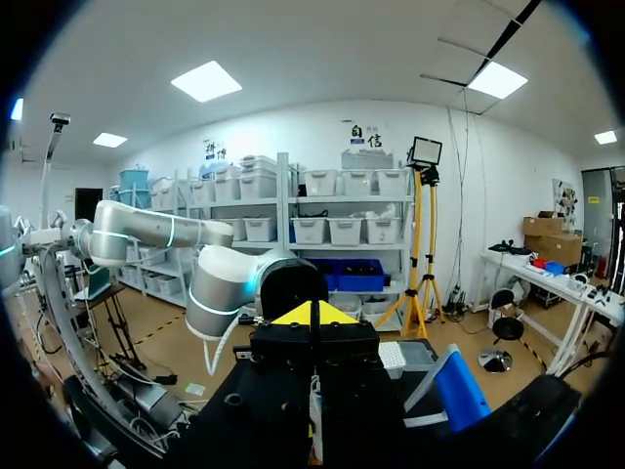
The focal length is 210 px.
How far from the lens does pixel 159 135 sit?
2450 mm

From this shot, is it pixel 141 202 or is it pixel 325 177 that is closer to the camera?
pixel 325 177

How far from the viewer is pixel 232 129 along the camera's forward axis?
2432 millimetres

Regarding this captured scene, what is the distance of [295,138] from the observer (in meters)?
2.313

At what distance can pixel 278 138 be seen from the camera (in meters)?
2.344

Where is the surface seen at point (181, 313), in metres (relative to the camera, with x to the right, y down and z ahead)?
(-1.780, 1.117, 2.112)

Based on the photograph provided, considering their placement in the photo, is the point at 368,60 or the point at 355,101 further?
the point at 355,101

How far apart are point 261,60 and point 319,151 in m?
1.246

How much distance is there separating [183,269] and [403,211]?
8.810 feet

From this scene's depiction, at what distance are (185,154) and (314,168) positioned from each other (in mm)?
2088

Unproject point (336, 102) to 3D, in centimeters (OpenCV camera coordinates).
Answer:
(24.4, -155.5, 220.2)

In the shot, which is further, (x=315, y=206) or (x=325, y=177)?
(x=315, y=206)

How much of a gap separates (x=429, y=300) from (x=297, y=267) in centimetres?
252.1

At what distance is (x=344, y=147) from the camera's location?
2234mm

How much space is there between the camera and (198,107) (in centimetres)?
201.1

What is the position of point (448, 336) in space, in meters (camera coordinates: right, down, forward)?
(1.344, 1.104, 1.564)

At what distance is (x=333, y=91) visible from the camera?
6.532ft

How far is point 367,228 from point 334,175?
0.534m

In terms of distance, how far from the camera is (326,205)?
2239mm

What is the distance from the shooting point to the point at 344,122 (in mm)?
2211

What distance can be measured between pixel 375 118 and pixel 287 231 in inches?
65.82

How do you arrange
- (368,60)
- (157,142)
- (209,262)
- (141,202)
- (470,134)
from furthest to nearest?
(157,142) > (141,202) > (470,134) > (368,60) > (209,262)

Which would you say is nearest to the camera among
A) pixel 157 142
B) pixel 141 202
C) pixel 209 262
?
pixel 209 262
